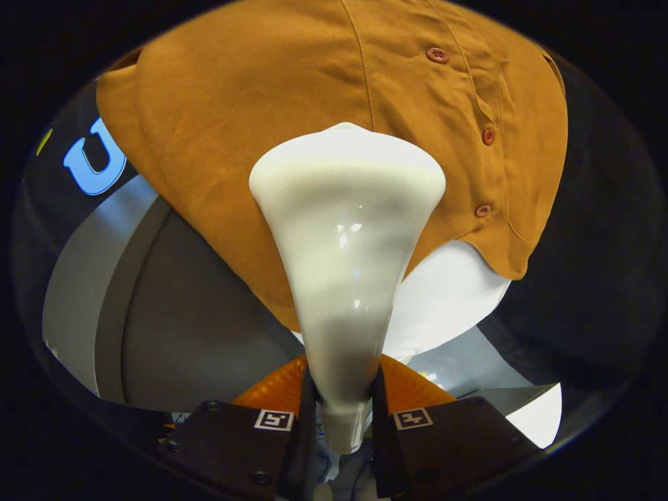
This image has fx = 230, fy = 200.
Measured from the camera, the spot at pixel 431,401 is 0.070 m away.
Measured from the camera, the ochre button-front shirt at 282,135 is 0.108 m away.
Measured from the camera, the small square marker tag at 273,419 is 0.058 m away.
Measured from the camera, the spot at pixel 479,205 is 0.155 m away.
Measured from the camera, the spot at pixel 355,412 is 0.095 m away.
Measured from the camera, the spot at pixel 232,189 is 0.118 m away.
